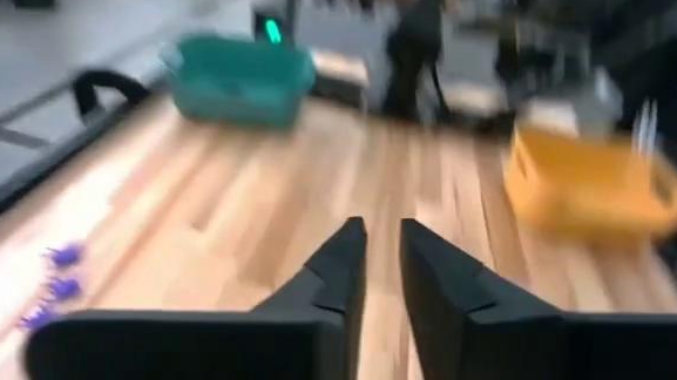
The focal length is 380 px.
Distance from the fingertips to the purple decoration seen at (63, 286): 34.4 cm.
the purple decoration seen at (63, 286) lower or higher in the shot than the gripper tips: Lower.
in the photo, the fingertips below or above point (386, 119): Below.
